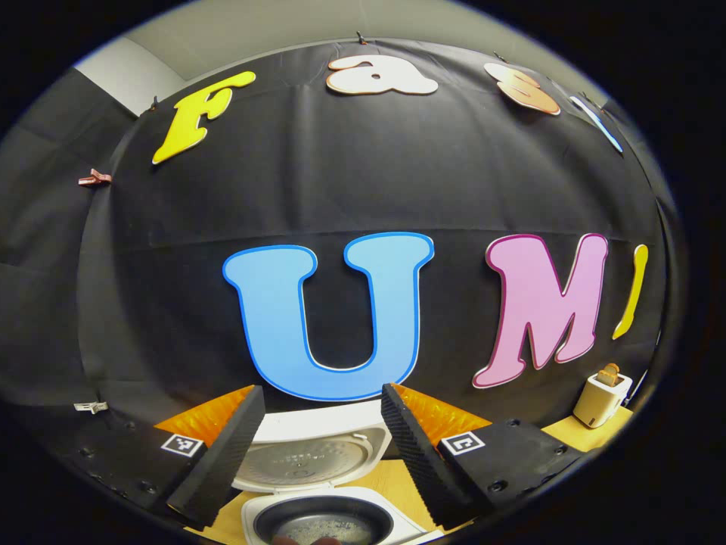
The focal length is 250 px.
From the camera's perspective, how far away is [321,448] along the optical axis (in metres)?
0.194

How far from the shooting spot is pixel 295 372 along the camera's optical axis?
0.355m

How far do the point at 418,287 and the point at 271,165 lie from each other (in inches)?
12.82

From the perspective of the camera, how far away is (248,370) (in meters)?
0.365

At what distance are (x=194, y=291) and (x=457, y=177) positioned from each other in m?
0.500

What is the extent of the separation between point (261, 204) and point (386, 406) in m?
0.359

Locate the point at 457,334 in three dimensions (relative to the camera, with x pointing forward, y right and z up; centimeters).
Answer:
(34.8, 15.0, -10.6)

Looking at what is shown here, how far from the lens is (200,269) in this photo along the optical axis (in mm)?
356

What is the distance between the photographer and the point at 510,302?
0.334 m

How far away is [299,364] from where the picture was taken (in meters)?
0.355

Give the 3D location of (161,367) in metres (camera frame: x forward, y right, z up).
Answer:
(0.373, -0.453, -0.253)

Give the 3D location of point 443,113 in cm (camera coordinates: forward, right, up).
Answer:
(33.9, 16.5, 32.6)

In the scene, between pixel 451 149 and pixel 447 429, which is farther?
pixel 451 149

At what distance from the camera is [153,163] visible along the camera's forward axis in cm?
36.1

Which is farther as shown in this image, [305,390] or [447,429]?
[305,390]

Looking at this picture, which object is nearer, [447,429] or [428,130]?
[447,429]

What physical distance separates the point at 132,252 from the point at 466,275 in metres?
0.673

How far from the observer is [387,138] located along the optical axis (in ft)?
1.129

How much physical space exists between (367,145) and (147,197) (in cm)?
49.0

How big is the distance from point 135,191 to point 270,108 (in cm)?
39.4

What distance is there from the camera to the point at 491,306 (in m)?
0.342
